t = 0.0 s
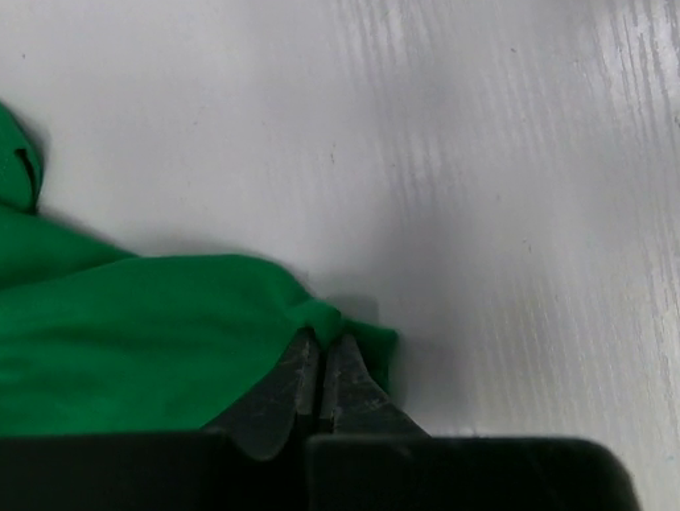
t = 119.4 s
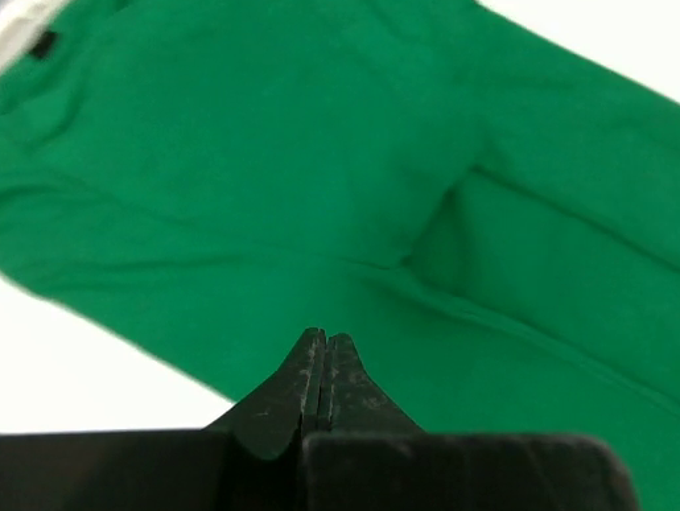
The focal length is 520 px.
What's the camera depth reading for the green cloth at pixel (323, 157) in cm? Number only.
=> 26
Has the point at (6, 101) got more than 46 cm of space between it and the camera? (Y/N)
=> N.
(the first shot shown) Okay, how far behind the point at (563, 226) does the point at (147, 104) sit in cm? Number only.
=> 4
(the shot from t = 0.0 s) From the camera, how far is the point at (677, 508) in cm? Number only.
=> 13
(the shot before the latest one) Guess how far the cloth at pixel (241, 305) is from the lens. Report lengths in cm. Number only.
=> 16
